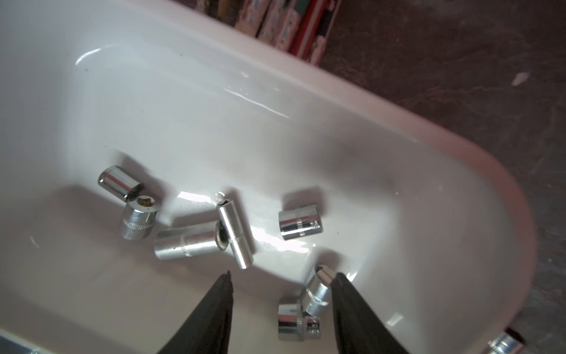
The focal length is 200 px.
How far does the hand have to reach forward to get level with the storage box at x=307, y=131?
56 mm
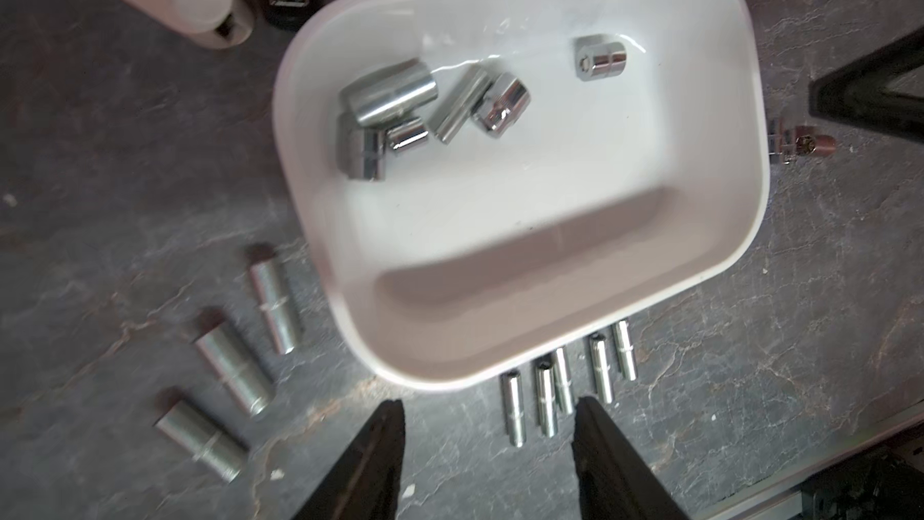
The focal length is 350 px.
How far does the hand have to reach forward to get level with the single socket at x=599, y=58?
180 mm
